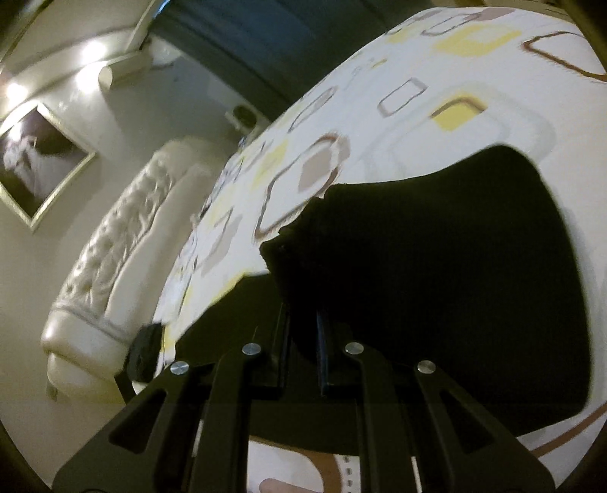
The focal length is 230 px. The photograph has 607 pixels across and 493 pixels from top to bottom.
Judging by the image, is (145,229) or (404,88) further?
(145,229)

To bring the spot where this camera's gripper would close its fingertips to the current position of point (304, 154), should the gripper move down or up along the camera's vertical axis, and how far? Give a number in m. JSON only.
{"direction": "up", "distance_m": 0.269}

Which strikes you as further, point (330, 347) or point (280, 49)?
point (280, 49)

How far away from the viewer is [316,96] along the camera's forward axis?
0.93 metres

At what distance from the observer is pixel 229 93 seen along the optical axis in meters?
2.43

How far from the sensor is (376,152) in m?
0.32

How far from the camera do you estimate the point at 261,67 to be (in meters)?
2.17

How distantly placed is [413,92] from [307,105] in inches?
28.51

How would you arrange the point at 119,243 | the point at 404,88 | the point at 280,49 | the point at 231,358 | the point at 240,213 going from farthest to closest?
the point at 280,49
the point at 119,243
the point at 240,213
the point at 404,88
the point at 231,358

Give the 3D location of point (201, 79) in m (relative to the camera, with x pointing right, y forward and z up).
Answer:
(-1.330, 2.264, 2.202)

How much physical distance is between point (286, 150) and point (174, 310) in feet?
2.28

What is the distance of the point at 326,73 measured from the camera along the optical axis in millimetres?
2175

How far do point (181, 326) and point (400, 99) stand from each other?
79.9 cm

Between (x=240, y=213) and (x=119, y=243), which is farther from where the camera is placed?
(x=119, y=243)

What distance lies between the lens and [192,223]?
4.118 feet

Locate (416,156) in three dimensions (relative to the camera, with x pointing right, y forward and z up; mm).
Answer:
(141, 248, 112)

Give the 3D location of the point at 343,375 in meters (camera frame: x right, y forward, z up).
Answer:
(0.013, 0.066, -0.042)

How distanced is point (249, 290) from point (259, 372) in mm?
287

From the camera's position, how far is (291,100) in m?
2.50

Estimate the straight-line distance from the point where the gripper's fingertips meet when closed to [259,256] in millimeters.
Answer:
310

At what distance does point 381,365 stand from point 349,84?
84.3 centimetres

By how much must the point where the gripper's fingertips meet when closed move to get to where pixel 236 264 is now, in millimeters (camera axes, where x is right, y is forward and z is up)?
(-146, 368, -2)

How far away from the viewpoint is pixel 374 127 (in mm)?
363

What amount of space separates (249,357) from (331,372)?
2.8 cm

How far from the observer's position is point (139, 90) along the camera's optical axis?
169.0 cm

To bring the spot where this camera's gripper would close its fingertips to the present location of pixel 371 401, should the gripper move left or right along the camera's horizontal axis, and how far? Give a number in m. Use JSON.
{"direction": "right", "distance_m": 0.018}

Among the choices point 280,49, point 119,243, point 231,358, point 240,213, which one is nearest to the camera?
point 231,358
